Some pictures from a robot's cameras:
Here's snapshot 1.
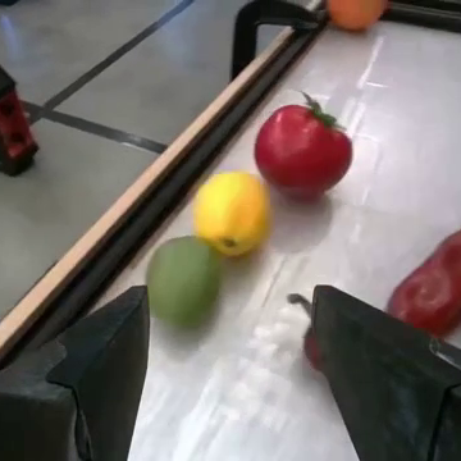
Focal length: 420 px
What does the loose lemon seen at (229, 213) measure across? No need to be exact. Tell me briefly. Just about 5 centimetres.
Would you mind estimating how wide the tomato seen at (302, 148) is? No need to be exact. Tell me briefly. About 7 centimetres.
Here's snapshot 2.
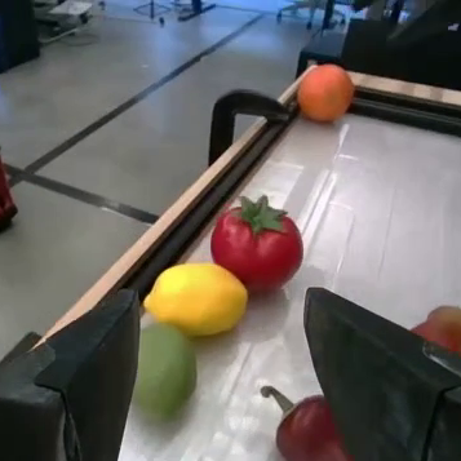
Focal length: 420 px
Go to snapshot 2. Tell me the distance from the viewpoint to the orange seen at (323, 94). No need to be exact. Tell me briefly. 55 centimetres from the camera.
